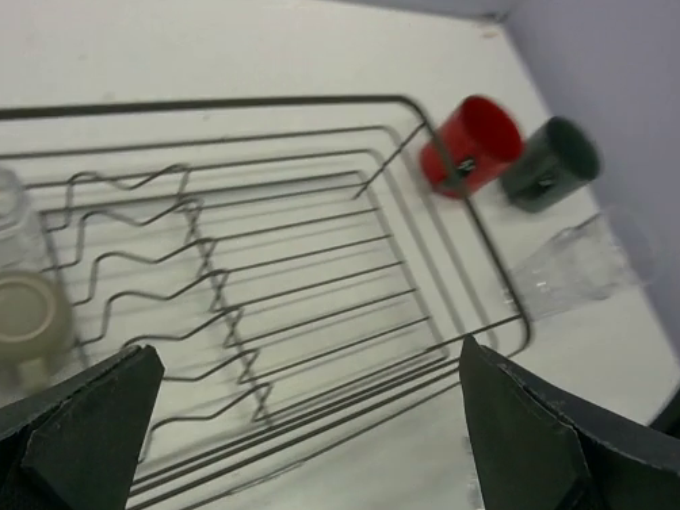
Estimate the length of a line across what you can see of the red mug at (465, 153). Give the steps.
Actual size ≈ 11.7 cm
Edge pixels: (432, 187), (506, 113)
Apparent size = √((506 - 432)² + (187 - 113)²) = 105 px
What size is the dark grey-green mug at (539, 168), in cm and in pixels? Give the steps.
Actual size ≈ 12.0 cm
Edge pixels: (504, 190), (589, 138)
Apparent size = √((589 - 504)² + (190 - 138)²) = 100 px
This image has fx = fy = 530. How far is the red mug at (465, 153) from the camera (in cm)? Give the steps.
Depth = focal length · actual size / apparent size = 530 · 11.7 / 105 = 59.1 cm
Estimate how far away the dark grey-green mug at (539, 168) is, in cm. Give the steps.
Depth = focal length · actual size / apparent size = 530 · 12.0 / 100 = 63.6 cm
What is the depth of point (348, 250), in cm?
52.8
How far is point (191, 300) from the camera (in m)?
0.437
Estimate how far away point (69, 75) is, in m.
0.468
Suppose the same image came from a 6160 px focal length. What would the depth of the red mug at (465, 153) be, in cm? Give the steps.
Depth = focal length · actual size / apparent size = 6160 · 11.7 / 105 = 686.4 cm
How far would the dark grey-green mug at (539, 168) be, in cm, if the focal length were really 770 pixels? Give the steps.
Depth = focal length · actual size / apparent size = 770 · 12.0 / 100 = 92.4 cm
